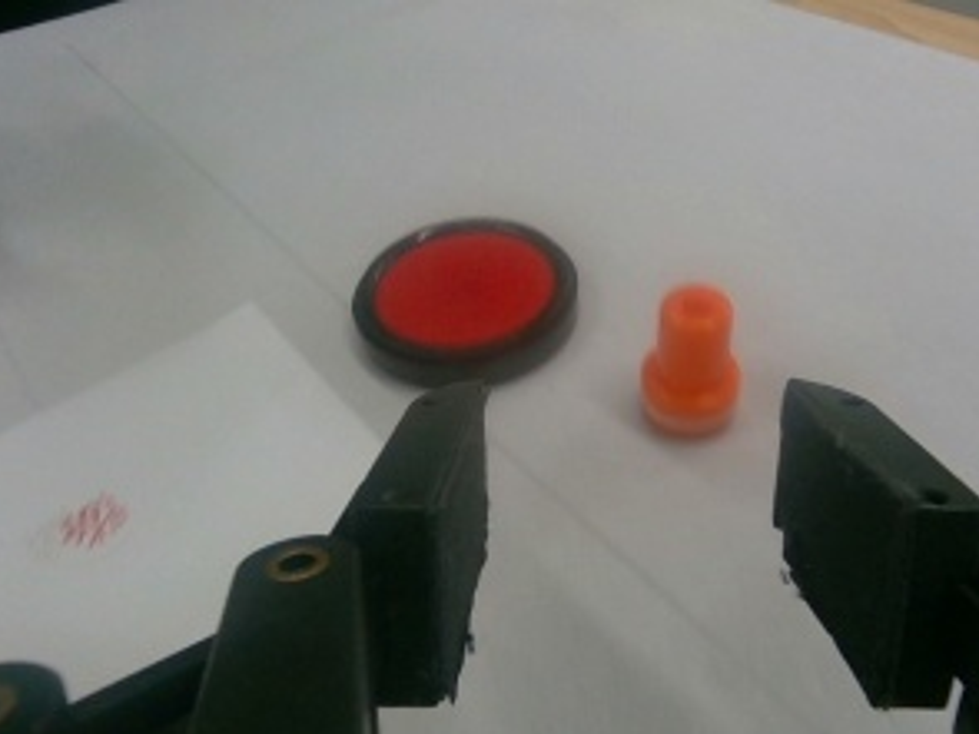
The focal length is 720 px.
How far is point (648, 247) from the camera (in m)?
0.251
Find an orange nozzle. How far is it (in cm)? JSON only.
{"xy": [691, 376], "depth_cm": 18.2}
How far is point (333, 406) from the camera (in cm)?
20.9
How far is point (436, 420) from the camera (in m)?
0.092
